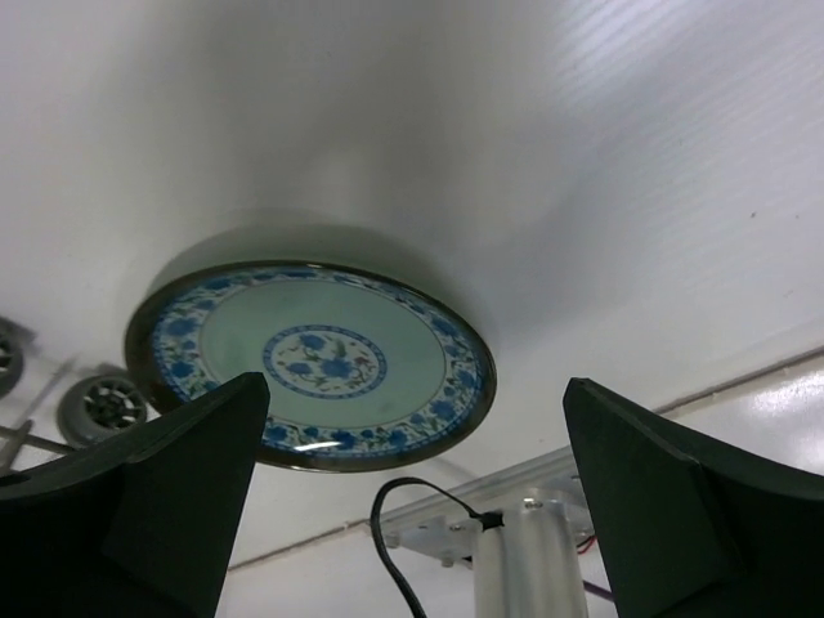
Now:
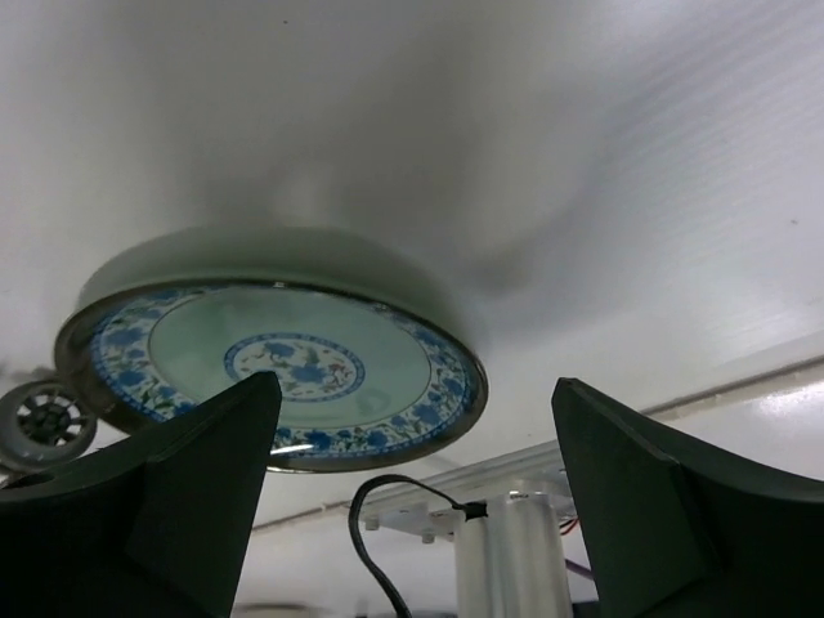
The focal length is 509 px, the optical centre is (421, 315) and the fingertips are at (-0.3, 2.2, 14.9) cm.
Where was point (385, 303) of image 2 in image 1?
[405, 286]
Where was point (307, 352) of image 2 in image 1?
[335, 344]
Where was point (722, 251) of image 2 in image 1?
[698, 245]
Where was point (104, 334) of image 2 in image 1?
[165, 321]
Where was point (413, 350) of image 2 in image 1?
[429, 341]
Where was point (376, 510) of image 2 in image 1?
[396, 526]
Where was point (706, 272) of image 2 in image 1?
[686, 265]
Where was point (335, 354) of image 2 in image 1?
[360, 347]
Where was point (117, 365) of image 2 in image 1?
[172, 355]
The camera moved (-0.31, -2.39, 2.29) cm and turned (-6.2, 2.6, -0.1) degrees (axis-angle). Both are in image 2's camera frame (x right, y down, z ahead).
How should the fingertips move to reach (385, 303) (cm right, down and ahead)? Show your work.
In image 1: (405, 286)
Lens distortion: small
Without the rotation = (405, 286) rotated by (6.2, -2.6, 0.1) degrees = (382, 230)
Shift in y = 230 − 303 = -73 px
Pixels from centre = 230 − 315 = -85 px
Depth = (focal length × move down − pixels from centre × move ahead) / shift = (509 × (-2.39) − (-85) × 2.29) / (-73) = (-1216.51 − (-194.65)) / (-73) = -1021.86 / (-73) = 14.0 cm
Right of the camera = (x − centre x) × depth / focal length = (385 − 421) × 14.0 / 509 = -1.0 cm
Down from the camera = (y − centre y) × depth / focal length = (303 − 315) × 14.0 / 509 = -0.3 cm
From the fingertips = (right, down, depth) − fingertips = (-1.0, -0.3, 14.0) − (-0.3, 2.2, 14.9) = (-0.7, -2.5, -0.9) cm
Between the fingers? no
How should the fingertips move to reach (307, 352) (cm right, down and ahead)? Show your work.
In image 1: (335, 344)
Lens distortion: small
Without the rotation = (335, 344) rotated by (6.2, -2.6, 0.1) degrees = (311, 289)
Shift in y = 289 − 352 = -63 px
Pixels from centre = 289 − 315 = -26 px
Depth = (focal length × move down − pixels from centre × move ahead) / shift = (509 × (-2.39) − (-26) × 2.29) / (-63) = (-1216.51 − (-59.54)) / (-63) = -1156.97 / (-63) = 18.4 cm
Right of the camera = (x − centre x) × depth / focal length = (307 − 421) × 18.4 / 509 = -4.1 cm
Down from the camera = (y − centre y) × depth / focal length = (352 − 315) × 18.4 / 509 = 1.3 cm
From the fingertips = (right, down, depth) − fingertips = (-4.1, 1.3, 18.4) − (-0.3, 2.2, 14.9) = (-3.8, -0.9, 3.5) cm
Between the fingers? no
